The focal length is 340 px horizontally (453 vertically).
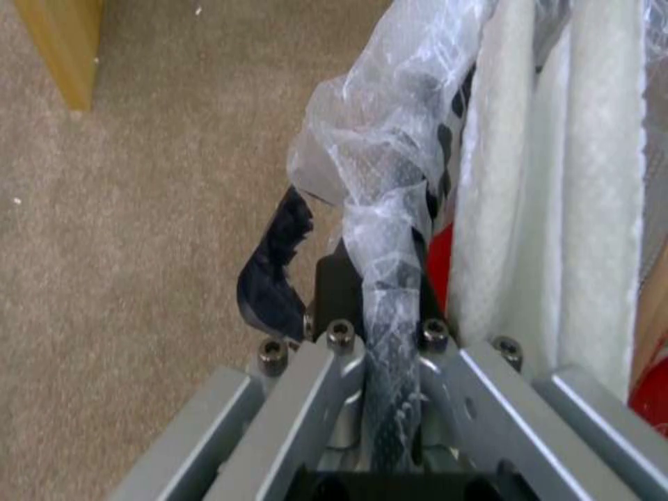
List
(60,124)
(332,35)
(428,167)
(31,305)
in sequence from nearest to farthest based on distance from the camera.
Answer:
1. (428,167)
2. (31,305)
3. (60,124)
4. (332,35)

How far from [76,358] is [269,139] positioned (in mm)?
311

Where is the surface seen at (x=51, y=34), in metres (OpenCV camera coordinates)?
(-0.310, -0.181, 0.371)

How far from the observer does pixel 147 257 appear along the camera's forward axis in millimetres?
412

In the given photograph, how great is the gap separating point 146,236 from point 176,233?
0.04 meters

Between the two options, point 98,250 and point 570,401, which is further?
point 98,250

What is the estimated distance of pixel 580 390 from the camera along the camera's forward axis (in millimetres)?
79

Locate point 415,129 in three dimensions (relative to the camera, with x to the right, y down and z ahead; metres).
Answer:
(0.029, -0.032, 0.119)

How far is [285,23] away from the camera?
0.57 metres

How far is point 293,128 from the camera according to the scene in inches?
20.21

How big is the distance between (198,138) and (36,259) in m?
0.22

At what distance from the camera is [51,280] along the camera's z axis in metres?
0.38

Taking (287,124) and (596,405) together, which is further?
(287,124)

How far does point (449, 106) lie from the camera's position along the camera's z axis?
0.12m

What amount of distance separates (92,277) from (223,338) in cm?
15.8

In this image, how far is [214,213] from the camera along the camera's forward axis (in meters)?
0.45

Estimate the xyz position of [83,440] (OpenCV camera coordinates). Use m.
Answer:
(-0.257, 0.144, 0.346)

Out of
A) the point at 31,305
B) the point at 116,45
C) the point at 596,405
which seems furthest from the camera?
the point at 116,45

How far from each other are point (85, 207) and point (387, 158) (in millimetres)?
437

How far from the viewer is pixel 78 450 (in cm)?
34.3

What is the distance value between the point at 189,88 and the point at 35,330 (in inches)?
11.69

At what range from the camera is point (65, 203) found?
0.41 meters

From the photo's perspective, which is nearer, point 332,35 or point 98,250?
point 98,250
